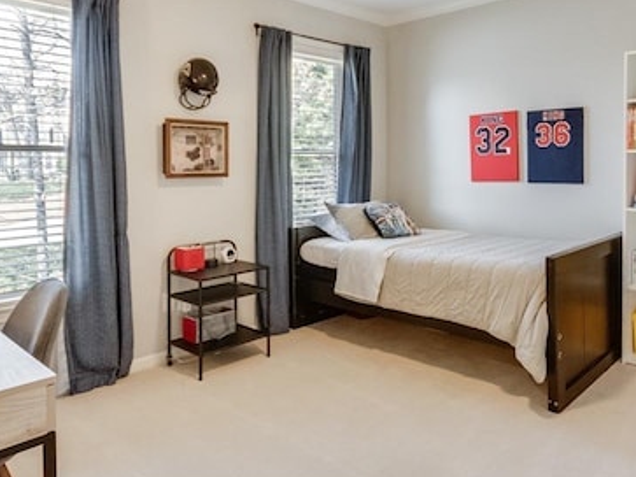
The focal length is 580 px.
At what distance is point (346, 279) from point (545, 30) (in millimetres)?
2240

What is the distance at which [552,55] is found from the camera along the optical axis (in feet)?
12.8

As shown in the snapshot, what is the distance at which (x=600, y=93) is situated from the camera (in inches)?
144

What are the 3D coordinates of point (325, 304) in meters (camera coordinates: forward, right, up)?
(4.35, 0.07, -0.49)

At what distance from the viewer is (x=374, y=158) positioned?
16.7ft

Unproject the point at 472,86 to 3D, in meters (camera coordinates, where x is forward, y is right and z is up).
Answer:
(4.48, 1.21, 1.19)

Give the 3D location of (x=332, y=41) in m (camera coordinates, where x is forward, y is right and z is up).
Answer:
(4.69, 0.13, 1.55)

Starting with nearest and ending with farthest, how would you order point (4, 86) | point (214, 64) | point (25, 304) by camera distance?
1. point (25, 304)
2. point (4, 86)
3. point (214, 64)

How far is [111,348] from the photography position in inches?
140

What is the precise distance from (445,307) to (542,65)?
1955 millimetres

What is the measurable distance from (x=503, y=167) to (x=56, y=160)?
2.92 m

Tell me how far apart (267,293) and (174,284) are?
0.59 metres

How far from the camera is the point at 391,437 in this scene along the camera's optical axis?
265 centimetres

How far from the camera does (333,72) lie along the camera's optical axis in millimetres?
4783

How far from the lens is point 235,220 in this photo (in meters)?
4.20

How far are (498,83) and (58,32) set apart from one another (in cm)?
286

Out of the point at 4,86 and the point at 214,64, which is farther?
the point at 214,64

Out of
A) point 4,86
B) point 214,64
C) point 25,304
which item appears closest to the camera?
point 25,304

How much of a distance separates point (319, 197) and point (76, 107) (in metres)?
1.90

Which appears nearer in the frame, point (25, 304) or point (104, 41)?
point (25, 304)

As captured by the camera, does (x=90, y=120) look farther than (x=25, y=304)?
Yes

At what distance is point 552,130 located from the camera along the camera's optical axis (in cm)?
392

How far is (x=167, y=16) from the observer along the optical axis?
149 inches
